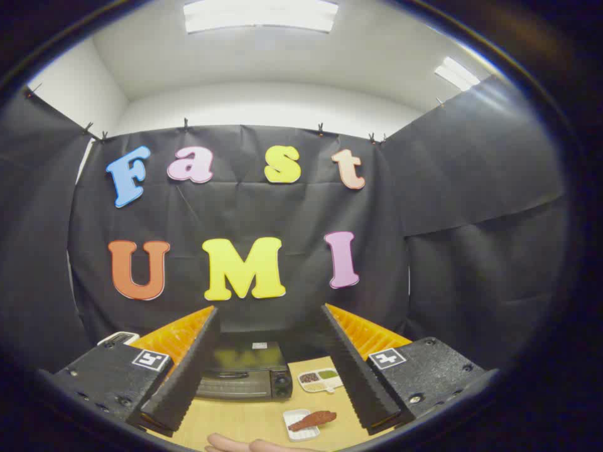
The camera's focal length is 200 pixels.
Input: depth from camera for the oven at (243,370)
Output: 16 inches
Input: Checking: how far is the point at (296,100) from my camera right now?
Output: 62 inches
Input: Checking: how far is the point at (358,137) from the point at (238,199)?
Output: 40 inches
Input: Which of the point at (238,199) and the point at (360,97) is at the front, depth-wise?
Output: The point at (238,199)
